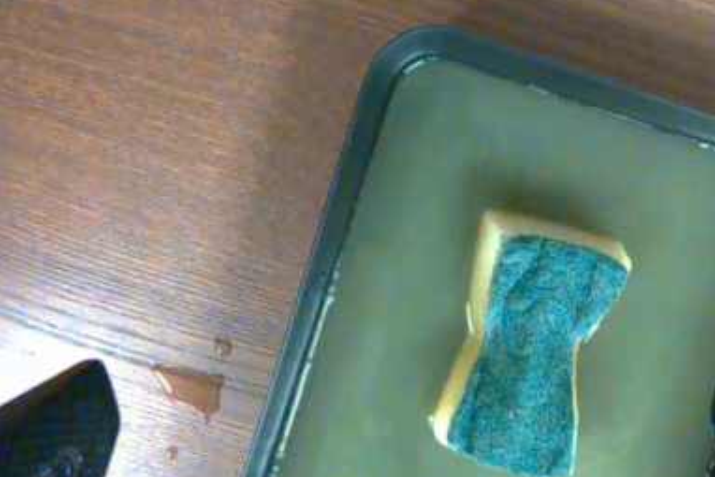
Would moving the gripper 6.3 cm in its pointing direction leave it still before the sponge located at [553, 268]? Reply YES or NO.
YES.
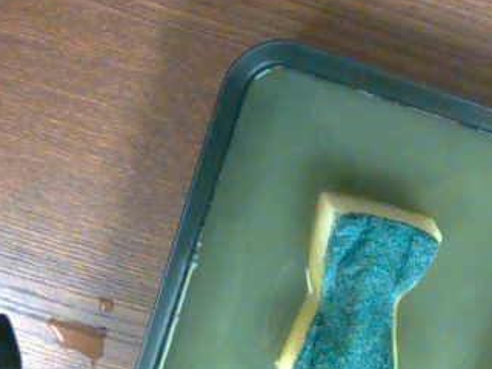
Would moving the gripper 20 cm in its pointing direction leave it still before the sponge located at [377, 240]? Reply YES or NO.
NO.
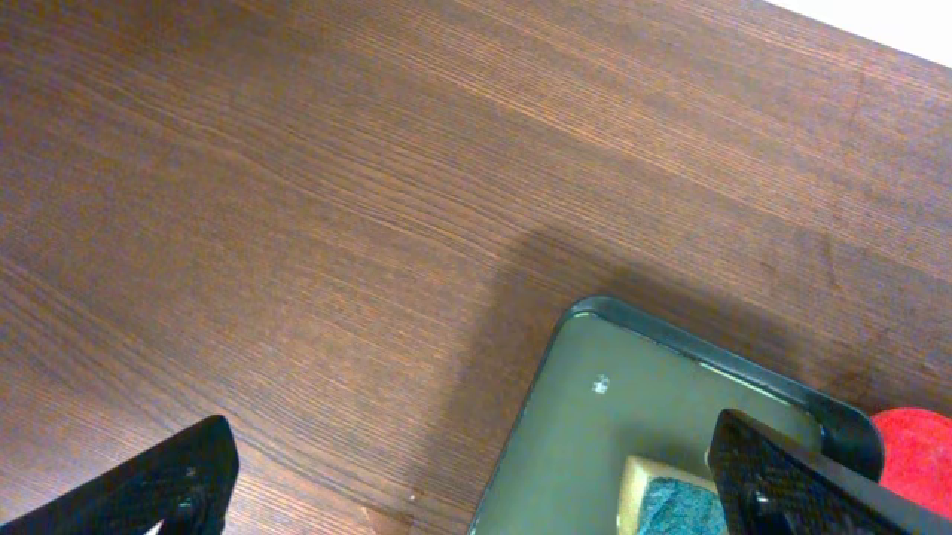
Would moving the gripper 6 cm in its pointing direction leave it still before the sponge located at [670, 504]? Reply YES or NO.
YES.
